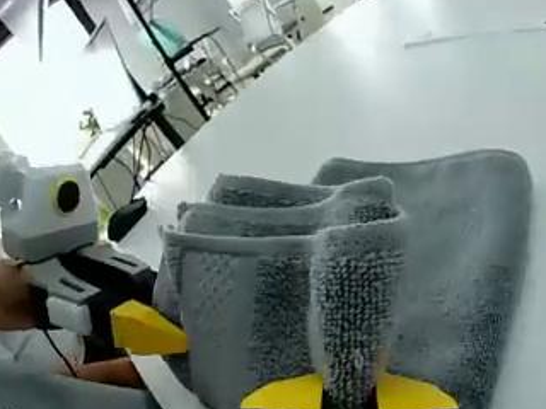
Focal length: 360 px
**Is the camera closer to the spot at pixel column 437, row 28 than to the spot at pixel column 504, row 135? Yes or no?**
No

**Is the camera closer to the spot at pixel column 239, row 322 than to the spot at pixel column 173, row 108? Yes or no?**
Yes

**Is the camera closer to the spot at pixel column 449, row 120 than to the spot at pixel column 149, row 74? Yes or no?**
Yes

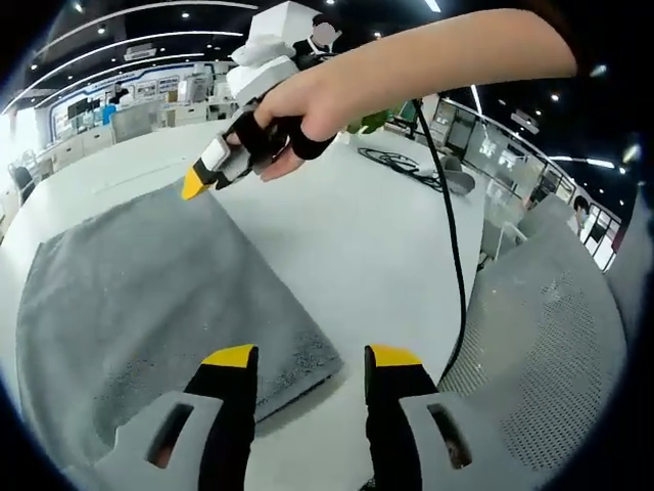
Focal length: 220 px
**Is the camera closer to the spot at pixel column 464, row 336 than to the spot at pixel column 284, row 413? Yes or no?**
No

**Is the camera closer to the spot at pixel column 178, row 222 than to the spot at pixel column 462, row 320? Yes or no?**
No

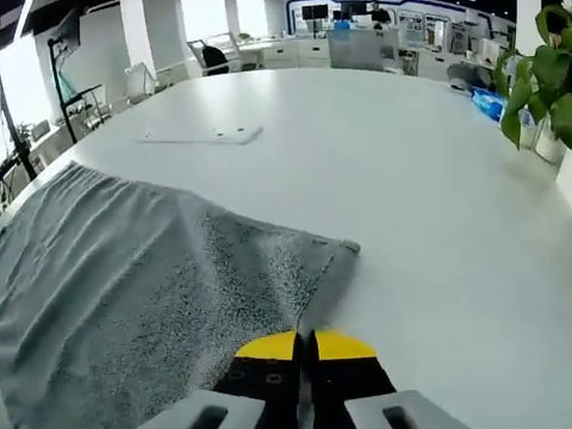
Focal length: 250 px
**Is the camera closer to the spot at pixel column 144, row 75 than to the spot at pixel column 497, row 178? Yes or no?**
No

**Is the camera closer to the spot at pixel column 480, row 95 than to the spot at pixel column 141, row 315? Yes or no?**
No

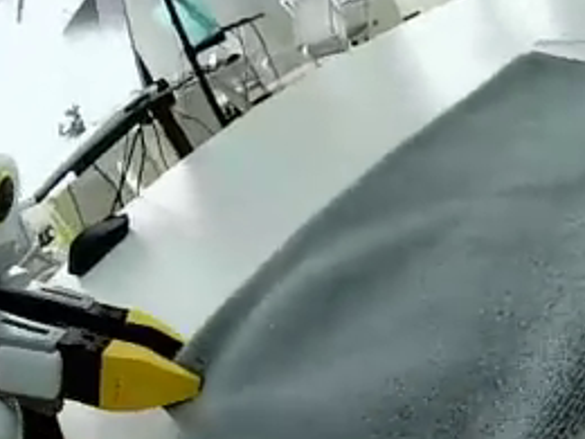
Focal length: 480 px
**Is the camera closer to the spot at pixel column 361, row 16 than to the spot at pixel column 309, row 120? Yes or no?**
No

**Is the camera closer to the spot at pixel column 484, row 156 than to the spot at pixel column 442, row 365? Yes or no?**
No

